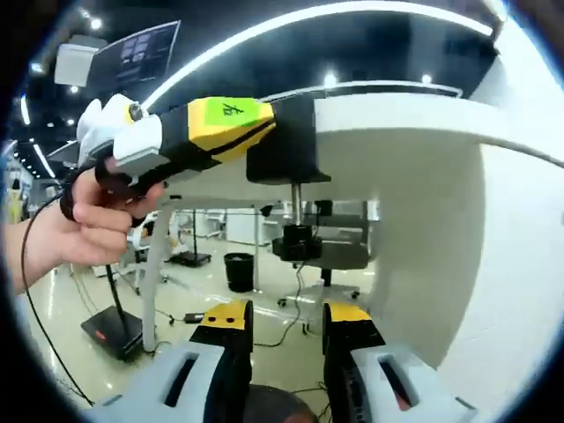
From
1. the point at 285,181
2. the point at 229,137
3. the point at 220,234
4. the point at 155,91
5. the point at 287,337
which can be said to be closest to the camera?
the point at 229,137

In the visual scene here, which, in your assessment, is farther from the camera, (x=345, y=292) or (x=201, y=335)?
(x=345, y=292)

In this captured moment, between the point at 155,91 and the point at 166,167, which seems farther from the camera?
the point at 155,91

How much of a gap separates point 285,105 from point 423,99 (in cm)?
8.7

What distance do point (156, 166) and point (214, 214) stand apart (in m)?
3.280

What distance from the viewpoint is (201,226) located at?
3049 mm

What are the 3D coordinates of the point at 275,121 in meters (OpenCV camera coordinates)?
(-0.009, -0.056, 0.105)

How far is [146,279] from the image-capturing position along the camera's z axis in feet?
1.709

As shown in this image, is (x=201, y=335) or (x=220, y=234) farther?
(x=220, y=234)

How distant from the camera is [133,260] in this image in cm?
107.6

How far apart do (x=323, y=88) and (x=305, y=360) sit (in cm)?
347.4

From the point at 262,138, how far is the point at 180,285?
1564 millimetres

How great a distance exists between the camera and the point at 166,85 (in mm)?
1776

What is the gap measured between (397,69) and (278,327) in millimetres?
3739

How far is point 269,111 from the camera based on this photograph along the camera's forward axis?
9.5cm

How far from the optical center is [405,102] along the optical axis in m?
0.078

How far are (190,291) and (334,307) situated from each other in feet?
4.803

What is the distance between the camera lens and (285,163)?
0.106m

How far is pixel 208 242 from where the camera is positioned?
2753 millimetres

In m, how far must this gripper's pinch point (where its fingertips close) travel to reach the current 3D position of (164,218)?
0.630

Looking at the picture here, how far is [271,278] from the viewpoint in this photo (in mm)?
1579

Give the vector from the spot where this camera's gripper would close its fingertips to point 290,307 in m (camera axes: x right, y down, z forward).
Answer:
(-0.010, 0.563, 0.962)

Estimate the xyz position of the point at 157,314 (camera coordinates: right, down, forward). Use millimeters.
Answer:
(-813, 624, 792)

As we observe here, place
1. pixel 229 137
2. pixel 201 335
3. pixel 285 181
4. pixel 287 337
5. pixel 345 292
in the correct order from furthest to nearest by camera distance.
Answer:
1. pixel 345 292
2. pixel 287 337
3. pixel 285 181
4. pixel 229 137
5. pixel 201 335

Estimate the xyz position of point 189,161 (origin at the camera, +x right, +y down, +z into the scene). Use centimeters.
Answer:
(-6.4, -3.2, 10.4)

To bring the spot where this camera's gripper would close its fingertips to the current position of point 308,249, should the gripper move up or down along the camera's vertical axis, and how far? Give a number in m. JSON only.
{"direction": "up", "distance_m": 0.030}

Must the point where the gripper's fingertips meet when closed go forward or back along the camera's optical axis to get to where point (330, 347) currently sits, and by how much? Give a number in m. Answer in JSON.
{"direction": "back", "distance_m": 0.067}
